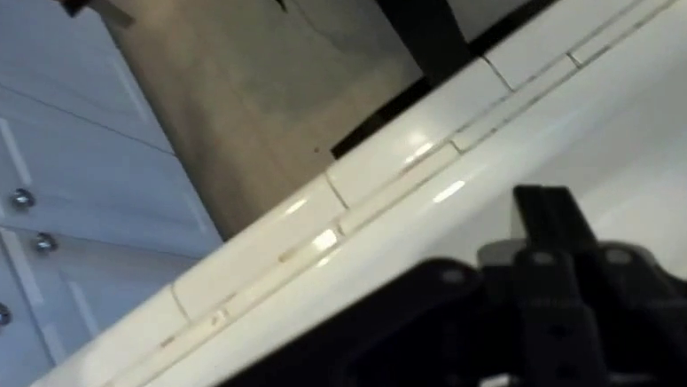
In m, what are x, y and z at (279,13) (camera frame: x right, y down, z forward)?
(-0.152, -0.435, 1.587)

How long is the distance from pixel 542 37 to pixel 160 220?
96.1 cm

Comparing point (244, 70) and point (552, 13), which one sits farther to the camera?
point (244, 70)

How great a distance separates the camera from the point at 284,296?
50.9cm

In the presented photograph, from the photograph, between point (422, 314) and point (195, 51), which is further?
point (195, 51)

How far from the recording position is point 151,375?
53.5 centimetres

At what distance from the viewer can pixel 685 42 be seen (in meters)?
0.439

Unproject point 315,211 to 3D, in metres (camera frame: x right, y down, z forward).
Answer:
(-0.021, 0.014, 0.513)

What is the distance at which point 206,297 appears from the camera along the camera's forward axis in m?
0.531

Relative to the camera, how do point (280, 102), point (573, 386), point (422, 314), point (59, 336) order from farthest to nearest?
point (280, 102) → point (59, 336) → point (422, 314) → point (573, 386)

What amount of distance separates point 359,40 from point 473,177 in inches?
42.49

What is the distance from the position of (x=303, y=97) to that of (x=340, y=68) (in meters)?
0.109

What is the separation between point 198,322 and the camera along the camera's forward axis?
1.738ft

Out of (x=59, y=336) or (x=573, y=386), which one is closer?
(x=573, y=386)

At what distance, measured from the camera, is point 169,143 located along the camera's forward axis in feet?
5.267

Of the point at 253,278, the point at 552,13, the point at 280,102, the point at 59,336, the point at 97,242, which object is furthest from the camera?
the point at 280,102

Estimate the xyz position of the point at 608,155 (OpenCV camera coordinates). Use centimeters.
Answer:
(20.4, -2.9, 47.9)

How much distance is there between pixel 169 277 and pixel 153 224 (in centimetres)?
13.6

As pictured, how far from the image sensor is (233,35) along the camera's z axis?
1.621m

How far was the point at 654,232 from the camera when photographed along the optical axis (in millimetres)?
495

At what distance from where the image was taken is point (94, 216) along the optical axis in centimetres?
111.3

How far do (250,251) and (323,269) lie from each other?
0.064m

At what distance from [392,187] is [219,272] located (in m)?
0.153
